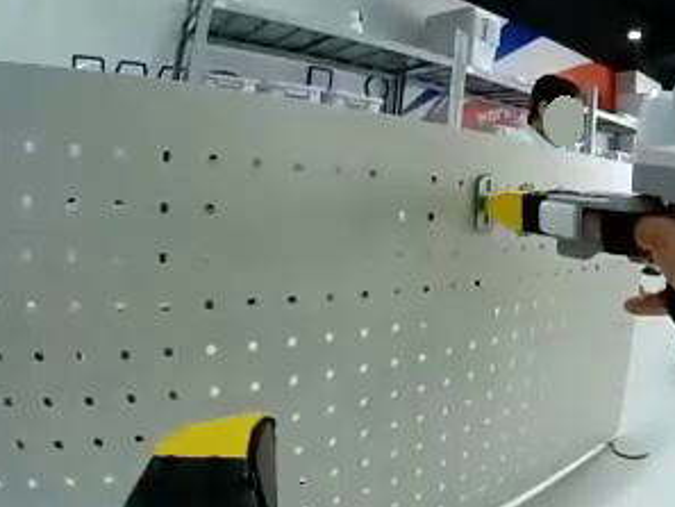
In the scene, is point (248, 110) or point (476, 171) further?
point (476, 171)

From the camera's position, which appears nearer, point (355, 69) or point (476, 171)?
point (476, 171)

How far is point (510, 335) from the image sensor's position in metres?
0.393

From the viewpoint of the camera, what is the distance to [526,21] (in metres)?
3.666

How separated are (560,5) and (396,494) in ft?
14.618

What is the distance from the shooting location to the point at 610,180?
44.0 centimetres

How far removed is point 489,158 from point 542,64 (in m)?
4.245

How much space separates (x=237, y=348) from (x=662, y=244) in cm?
26.5

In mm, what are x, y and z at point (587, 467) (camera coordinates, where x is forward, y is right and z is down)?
(491, 281, 274)

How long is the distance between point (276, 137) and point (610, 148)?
15.375 ft

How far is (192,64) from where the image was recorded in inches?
74.52

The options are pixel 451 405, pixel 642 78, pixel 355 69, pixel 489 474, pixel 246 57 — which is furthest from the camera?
pixel 642 78

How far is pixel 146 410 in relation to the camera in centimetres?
25.3

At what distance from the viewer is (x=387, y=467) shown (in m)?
0.345

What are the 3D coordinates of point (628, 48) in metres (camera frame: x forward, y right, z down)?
(4.027, 2.960, -2.159)

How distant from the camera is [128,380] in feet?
0.808

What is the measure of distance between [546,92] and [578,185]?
1.391 meters

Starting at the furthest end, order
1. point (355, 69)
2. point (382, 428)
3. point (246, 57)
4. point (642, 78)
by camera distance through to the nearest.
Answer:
point (642, 78) → point (355, 69) → point (246, 57) → point (382, 428)

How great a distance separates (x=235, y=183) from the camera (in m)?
0.261

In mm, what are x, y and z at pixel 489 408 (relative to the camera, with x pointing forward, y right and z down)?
(393, 125, 138)

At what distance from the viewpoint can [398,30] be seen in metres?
3.100

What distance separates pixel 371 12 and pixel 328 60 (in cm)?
50.9

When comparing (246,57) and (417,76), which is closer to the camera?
(246,57)
